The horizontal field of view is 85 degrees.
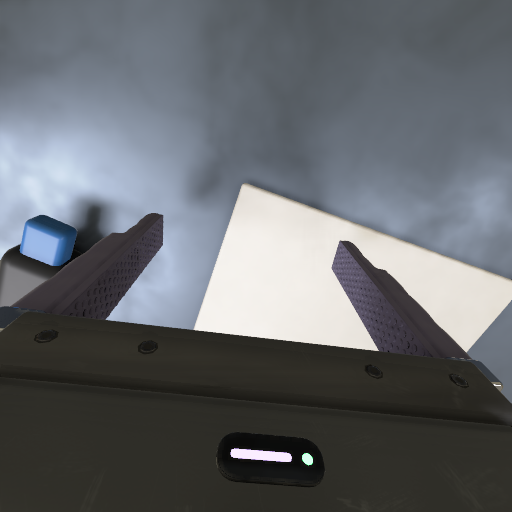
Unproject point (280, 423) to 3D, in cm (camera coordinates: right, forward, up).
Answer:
(0.5, 5.6, -3.3)

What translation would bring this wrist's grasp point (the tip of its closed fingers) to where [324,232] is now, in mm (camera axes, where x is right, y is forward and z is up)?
(62, 29, 10)

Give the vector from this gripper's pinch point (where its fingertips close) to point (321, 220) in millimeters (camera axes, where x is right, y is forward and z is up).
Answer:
(58, 25, 20)

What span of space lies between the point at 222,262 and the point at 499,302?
26.8 cm

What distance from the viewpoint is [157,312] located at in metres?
0.28

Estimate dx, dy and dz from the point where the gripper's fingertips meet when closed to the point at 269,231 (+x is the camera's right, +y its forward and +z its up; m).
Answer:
(0.015, 0.028, 0.011)

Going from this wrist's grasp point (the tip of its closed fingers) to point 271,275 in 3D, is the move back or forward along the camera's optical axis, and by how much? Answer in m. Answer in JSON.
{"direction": "forward", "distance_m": 0.046}

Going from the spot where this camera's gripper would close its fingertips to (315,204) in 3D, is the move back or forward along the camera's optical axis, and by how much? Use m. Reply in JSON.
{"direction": "forward", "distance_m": 0.025}

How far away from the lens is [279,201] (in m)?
0.23

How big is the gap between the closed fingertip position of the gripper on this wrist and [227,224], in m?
0.04

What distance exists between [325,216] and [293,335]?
0.13m

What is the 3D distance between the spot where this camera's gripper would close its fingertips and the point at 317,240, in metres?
0.07

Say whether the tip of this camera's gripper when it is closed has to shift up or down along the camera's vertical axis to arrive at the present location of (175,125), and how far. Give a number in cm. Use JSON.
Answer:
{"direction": "up", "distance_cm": 8.7}

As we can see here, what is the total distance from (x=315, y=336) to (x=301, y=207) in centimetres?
13.5

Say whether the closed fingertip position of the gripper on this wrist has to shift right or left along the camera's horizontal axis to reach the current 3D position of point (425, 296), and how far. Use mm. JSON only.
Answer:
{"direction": "right", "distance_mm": 164}

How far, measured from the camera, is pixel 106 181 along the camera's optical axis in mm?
224

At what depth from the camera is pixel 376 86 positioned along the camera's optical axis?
19.9cm

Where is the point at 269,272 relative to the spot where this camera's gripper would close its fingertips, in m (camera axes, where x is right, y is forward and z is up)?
(0.016, 0.044, -0.025)

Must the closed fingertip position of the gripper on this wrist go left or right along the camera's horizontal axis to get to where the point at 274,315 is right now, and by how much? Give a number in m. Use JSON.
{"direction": "right", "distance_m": 0.022}

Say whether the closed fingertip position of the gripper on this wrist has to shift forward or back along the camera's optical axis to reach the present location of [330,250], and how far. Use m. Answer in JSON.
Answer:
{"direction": "forward", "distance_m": 0.036}
